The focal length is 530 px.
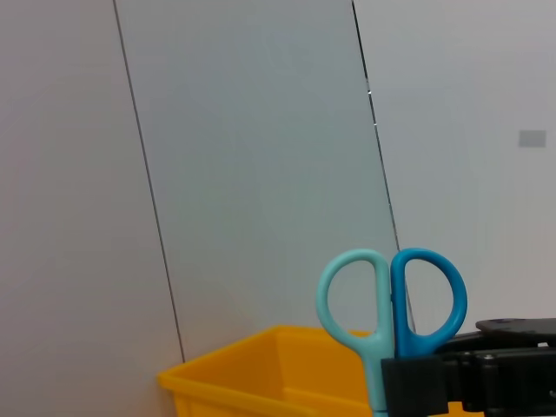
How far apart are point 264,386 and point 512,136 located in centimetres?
43.0

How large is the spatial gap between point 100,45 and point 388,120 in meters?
0.437

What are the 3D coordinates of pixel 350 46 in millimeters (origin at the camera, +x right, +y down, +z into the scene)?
(111, -231, 750)

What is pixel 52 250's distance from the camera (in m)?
0.399

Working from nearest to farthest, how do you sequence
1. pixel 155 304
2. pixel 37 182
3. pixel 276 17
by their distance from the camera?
pixel 37 182, pixel 155 304, pixel 276 17

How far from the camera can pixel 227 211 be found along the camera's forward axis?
53.4cm

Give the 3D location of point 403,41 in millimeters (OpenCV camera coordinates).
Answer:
(180, -232, 730)

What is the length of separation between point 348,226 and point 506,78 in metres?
0.264

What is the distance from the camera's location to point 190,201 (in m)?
0.501

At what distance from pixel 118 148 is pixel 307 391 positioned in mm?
283

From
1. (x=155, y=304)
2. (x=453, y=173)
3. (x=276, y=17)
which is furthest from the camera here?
(x=453, y=173)

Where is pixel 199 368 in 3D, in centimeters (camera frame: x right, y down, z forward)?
(-6.3, 13.8, 46.2)

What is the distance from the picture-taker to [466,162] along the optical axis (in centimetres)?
70.1

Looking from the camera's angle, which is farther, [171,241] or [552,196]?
[552,196]

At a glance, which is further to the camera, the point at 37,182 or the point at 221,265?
the point at 221,265

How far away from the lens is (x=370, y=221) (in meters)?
0.732

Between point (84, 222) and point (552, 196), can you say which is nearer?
point (84, 222)

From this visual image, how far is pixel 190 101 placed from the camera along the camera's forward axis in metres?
0.517

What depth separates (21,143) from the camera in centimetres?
39.3

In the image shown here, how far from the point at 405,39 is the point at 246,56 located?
26.2 centimetres

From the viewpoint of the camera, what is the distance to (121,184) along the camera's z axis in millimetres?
449

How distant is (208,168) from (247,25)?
0.600 feet

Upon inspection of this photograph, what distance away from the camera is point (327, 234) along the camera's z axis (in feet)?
2.143
